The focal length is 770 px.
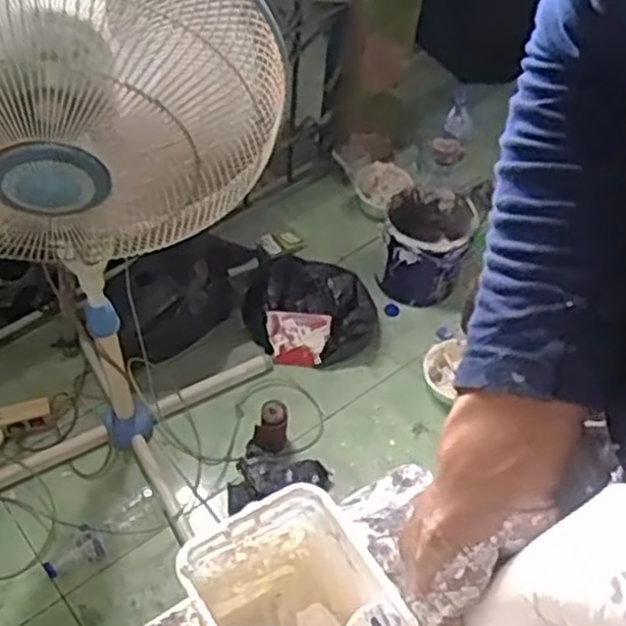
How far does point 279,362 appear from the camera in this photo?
1.583m

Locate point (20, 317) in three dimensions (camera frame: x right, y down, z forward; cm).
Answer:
(-59.9, 0.8, 152.3)

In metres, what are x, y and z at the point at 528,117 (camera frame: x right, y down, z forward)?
(0.106, -0.096, 0.412)

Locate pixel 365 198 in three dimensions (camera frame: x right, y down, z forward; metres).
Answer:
(0.118, -0.264, 1.867)

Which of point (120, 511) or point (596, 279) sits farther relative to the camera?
point (120, 511)

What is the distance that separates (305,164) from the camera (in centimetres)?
187.3

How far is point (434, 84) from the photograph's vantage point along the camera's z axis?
203.7cm

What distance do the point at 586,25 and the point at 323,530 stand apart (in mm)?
326

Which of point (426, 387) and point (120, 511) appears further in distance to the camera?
point (426, 387)

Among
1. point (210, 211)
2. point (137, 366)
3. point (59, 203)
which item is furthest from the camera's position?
point (137, 366)

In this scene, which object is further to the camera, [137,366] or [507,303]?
[137,366]

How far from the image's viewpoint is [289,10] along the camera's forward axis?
65.43 inches

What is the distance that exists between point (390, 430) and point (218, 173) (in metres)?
0.842

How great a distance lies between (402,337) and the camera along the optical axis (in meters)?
1.729

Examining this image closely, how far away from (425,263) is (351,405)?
354 mm

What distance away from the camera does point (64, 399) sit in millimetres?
1429

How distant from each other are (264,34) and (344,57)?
126.3cm

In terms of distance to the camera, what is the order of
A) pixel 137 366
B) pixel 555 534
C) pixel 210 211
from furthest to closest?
pixel 137 366 > pixel 210 211 > pixel 555 534

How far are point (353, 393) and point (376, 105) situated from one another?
769 mm

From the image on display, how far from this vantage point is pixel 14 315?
1.495 m

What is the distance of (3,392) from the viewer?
1.461 m

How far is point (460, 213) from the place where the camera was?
5.566ft

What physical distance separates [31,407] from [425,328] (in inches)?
33.89
